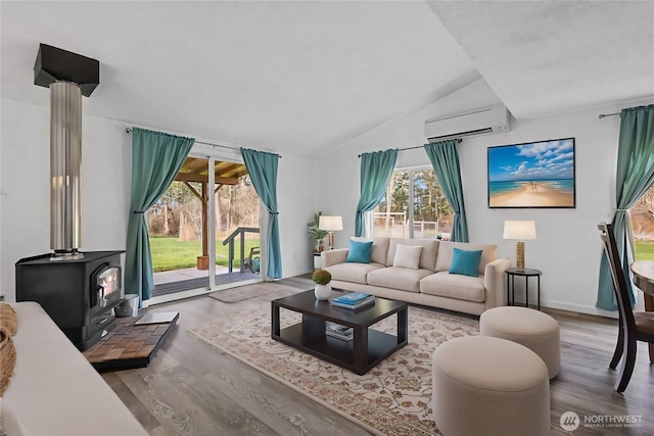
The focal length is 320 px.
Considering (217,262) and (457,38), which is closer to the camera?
(457,38)

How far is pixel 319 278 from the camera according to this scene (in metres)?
3.12

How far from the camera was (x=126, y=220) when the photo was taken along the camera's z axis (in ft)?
13.5

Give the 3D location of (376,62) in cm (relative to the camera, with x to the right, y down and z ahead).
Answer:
(59, -185, 383)

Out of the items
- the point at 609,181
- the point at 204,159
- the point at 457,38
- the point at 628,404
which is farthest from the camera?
the point at 204,159

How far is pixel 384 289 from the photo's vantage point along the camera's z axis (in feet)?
13.9

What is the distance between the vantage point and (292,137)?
5543 mm

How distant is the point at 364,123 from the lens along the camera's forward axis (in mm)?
5523

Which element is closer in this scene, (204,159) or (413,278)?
(413,278)

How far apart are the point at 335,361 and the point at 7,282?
3377 millimetres

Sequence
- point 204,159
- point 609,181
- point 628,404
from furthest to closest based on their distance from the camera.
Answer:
point 204,159 > point 609,181 > point 628,404

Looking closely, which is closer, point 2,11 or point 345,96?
point 2,11

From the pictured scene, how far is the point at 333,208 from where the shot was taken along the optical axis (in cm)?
654

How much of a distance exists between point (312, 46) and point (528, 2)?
198 cm

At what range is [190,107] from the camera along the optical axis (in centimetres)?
405

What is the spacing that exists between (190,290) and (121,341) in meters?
1.94

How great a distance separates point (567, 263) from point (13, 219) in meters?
6.28

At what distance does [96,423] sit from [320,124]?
4847 millimetres

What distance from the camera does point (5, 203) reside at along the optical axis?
321cm

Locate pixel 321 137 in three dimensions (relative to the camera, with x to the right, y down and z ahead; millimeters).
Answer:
(-101, -1454, 5785)

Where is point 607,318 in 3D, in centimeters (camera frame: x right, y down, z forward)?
(328, 117, 375)

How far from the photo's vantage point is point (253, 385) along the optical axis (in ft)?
7.64

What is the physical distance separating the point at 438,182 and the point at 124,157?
443 centimetres
